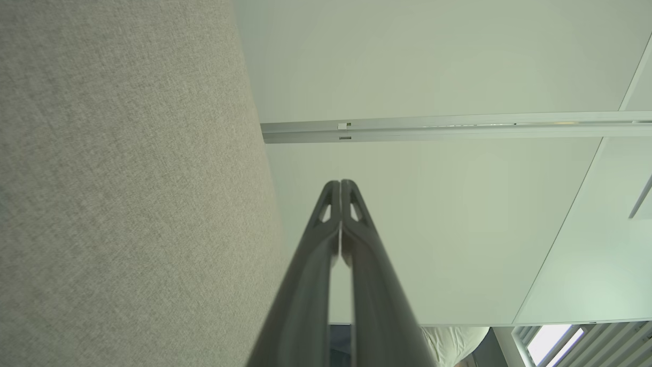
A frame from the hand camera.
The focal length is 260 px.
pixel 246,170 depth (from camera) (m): 0.34
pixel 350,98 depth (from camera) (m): 0.66
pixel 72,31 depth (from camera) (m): 0.13
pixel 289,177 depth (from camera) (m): 0.82
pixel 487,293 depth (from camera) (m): 0.96
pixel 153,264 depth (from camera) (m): 0.19
